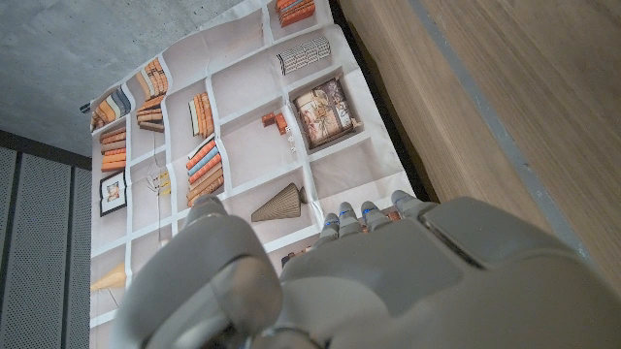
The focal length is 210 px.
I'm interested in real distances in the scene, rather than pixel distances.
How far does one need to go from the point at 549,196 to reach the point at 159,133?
0.801 metres

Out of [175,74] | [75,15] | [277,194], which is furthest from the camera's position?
[75,15]

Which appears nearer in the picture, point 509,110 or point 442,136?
point 509,110

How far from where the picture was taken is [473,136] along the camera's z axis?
260mm

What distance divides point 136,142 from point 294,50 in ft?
1.730

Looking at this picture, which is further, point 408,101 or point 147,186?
point 147,186

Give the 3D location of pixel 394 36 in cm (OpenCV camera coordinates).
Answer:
(14.5, -24.0, 37.6)

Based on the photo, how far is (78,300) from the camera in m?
0.982

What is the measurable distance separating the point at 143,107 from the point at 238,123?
1.185ft

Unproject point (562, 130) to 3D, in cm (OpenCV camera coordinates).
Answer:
(18.8, -3.8, 16.2)

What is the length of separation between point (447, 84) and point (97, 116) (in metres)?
0.986

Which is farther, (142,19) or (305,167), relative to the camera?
(142,19)

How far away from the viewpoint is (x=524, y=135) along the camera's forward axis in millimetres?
194

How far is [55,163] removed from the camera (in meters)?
1.119

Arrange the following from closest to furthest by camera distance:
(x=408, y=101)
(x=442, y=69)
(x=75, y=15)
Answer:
(x=442, y=69) < (x=408, y=101) < (x=75, y=15)

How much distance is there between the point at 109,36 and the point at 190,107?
55.9cm

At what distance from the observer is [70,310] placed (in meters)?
0.954

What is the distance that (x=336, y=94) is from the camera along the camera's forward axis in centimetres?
50.3

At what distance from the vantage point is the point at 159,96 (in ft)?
2.218

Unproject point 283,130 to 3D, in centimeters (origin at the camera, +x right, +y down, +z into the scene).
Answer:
(-6.9, -12.6, 53.4)

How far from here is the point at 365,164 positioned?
45.6 cm

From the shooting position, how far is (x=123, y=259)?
21.60 inches

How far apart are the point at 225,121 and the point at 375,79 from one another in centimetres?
40.5
